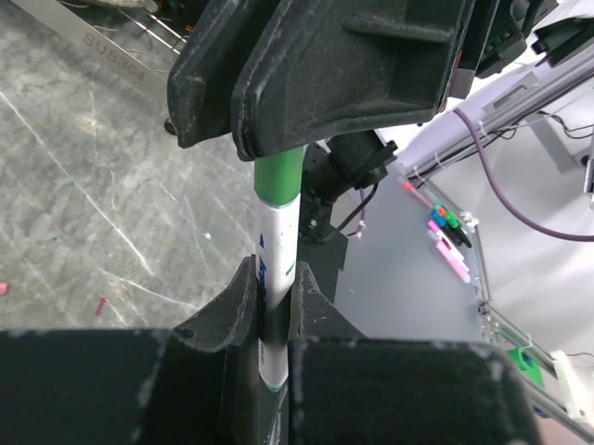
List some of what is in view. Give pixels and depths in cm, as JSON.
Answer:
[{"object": "white pen", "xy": [277, 243], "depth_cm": 10.1}]

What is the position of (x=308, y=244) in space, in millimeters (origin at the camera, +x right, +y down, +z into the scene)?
(18, 27, 514)

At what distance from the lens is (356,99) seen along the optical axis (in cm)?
9.1

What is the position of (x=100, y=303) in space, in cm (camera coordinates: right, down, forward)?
(-16.9, 6.8, 31.2)

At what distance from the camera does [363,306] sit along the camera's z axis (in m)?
0.53

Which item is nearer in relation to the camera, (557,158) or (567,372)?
(557,158)

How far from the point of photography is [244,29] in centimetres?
7.4

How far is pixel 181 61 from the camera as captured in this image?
6.7 centimetres

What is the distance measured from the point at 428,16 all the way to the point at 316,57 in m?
0.06

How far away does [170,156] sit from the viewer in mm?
435

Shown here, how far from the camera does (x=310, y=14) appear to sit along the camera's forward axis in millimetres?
63

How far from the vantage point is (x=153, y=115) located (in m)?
0.45

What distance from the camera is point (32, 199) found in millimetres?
316

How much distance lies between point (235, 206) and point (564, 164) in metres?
0.68

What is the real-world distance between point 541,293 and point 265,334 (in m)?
1.29

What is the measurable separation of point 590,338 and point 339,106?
1536 mm

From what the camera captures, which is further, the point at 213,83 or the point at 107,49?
the point at 107,49

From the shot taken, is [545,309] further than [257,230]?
Yes
